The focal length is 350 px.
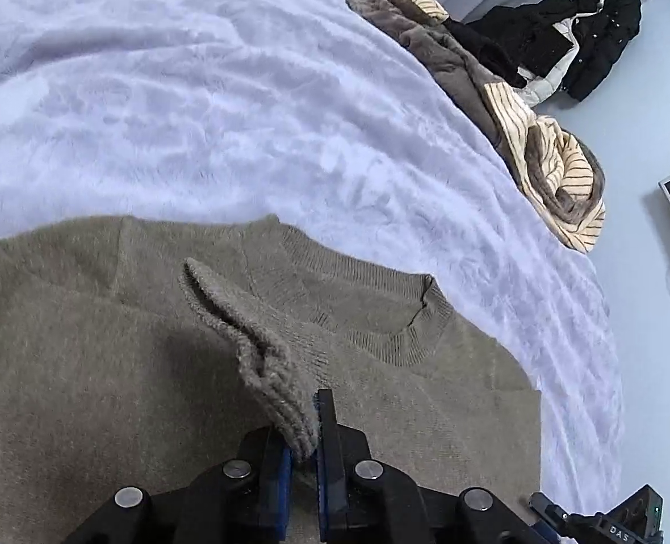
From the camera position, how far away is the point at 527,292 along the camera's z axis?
38.7 cm

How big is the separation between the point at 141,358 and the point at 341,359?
122 millimetres

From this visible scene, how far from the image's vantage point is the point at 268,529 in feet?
0.20

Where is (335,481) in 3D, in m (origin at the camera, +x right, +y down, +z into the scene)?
(0.001, 0.051, 0.075)

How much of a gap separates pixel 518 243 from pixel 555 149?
0.34m

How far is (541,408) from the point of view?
337 mm

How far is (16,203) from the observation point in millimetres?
147

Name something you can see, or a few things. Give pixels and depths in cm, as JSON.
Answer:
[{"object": "bed", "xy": [132, 93], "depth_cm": 21.8}, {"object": "grey-brown sweater", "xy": [87, 377], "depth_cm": 13.7}]

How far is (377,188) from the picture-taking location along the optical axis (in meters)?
0.31

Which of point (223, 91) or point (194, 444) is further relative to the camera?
point (223, 91)

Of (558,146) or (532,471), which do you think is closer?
(532,471)

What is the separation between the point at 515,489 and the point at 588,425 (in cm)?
24.3

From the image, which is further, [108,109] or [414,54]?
[414,54]

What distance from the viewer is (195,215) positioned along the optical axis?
0.693ft

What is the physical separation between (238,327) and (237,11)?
435mm

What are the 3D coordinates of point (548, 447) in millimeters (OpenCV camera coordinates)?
(255, 195, 316)

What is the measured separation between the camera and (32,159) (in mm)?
162

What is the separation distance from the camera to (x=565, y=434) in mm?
344
